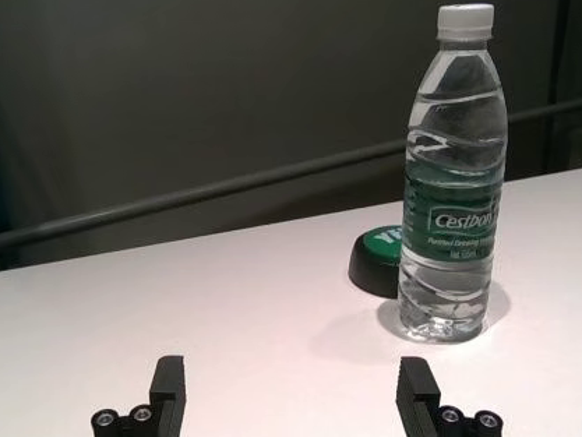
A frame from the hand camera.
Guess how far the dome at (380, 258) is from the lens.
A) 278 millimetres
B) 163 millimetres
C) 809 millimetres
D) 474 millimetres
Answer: D
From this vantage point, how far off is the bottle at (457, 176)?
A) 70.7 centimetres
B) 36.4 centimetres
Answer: B
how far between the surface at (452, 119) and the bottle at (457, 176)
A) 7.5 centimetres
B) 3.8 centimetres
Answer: B
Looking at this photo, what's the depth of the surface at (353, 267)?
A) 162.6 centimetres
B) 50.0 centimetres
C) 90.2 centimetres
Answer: B
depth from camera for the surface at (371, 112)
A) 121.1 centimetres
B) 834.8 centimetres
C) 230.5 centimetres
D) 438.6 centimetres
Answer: A
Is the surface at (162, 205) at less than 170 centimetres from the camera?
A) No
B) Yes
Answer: B
